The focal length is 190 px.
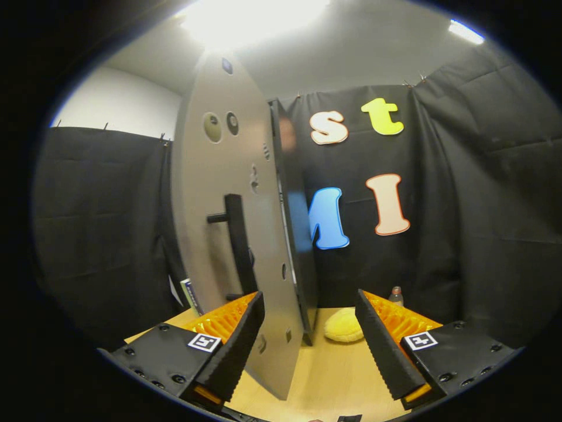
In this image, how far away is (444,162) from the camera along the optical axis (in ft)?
2.110

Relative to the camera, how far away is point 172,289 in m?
1.080

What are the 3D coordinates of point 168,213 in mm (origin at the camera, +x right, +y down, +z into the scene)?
(-759, 7, 1135)

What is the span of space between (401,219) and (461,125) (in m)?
0.638

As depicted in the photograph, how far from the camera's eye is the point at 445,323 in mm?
514

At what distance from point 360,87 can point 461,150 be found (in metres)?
0.717

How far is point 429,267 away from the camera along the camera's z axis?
651mm

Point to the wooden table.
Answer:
(331, 375)

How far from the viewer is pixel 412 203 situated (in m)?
0.730

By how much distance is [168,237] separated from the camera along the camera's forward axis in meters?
1.120

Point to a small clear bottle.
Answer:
(396, 295)

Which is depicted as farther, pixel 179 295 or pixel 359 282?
pixel 179 295

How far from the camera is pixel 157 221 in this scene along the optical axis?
1.160 metres

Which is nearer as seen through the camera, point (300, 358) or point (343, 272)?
point (300, 358)

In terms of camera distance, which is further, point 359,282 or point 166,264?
point 166,264

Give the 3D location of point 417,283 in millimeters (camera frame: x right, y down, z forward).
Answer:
(624, 391, 672)

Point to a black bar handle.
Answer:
(237, 241)

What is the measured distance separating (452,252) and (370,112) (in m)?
0.923

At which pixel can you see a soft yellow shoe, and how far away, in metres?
(343, 327), 0.512 metres

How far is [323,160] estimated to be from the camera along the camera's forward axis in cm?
90.9

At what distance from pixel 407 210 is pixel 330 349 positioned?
0.742m
